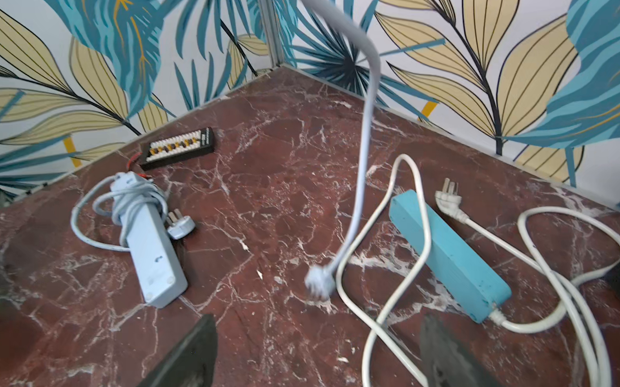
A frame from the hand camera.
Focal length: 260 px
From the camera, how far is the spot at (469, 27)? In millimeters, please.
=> 405 millimeters
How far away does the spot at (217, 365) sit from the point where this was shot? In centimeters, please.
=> 31.1 centimeters
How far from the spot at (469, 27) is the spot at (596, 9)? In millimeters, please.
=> 146 millimeters
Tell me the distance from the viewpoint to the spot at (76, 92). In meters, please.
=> 0.576 meters
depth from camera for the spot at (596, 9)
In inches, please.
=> 11.7 inches
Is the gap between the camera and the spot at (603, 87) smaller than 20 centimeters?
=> no
